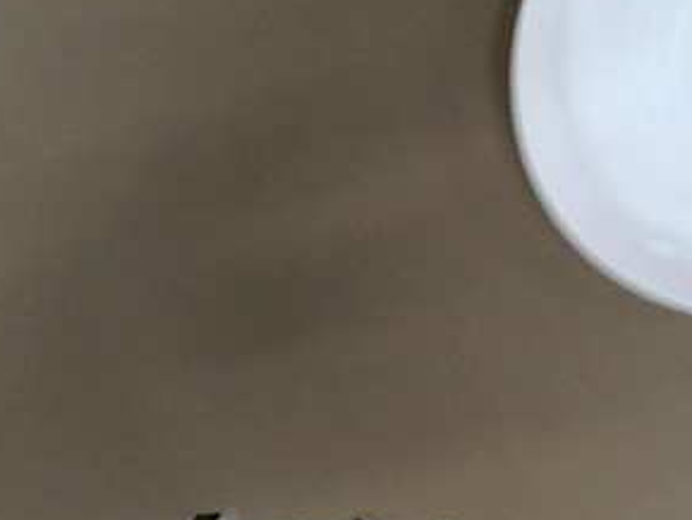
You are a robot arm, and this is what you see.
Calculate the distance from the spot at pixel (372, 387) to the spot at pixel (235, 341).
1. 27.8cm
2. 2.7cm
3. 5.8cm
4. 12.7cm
3

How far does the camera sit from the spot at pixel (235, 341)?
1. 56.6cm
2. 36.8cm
2

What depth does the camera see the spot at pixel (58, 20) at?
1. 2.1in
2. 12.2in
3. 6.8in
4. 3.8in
2

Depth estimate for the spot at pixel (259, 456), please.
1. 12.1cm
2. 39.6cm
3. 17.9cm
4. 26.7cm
2

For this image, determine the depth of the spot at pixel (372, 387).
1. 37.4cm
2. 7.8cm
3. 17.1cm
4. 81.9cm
1

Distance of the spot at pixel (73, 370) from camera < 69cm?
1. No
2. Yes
2

